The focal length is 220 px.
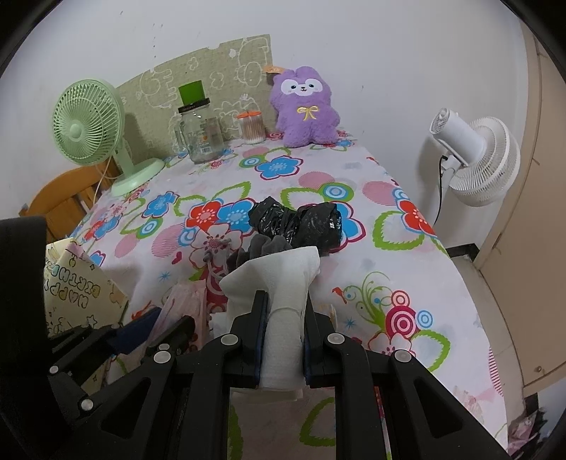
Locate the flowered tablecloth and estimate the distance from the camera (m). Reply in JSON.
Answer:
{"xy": [389, 283], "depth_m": 0.173}

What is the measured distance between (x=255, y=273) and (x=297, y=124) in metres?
0.38

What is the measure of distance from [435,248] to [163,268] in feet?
1.00

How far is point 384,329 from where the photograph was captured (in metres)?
0.15

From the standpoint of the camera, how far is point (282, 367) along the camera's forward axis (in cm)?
7.3

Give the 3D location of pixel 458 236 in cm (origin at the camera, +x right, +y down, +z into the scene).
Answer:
(94.0, -3.1, 87.3)

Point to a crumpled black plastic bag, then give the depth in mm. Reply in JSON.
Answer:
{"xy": [301, 221], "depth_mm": 198}

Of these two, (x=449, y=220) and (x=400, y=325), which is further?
(x=449, y=220)

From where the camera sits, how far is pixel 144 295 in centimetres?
20.1

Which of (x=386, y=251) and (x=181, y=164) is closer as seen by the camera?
(x=386, y=251)

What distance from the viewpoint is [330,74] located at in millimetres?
427

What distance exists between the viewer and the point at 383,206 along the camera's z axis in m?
0.25

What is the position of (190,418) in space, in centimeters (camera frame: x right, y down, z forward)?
(-2.4, 4.7, 4.0)

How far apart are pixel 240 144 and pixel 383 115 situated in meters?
0.41

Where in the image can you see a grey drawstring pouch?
[264,248]

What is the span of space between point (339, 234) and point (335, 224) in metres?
0.01

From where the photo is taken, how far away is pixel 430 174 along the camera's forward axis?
2.049ft

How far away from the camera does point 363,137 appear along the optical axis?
21.68 inches

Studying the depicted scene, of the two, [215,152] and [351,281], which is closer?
[351,281]

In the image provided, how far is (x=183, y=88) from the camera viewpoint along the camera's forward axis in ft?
1.10

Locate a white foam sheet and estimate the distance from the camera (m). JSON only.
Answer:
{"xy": [279, 283], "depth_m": 0.110}
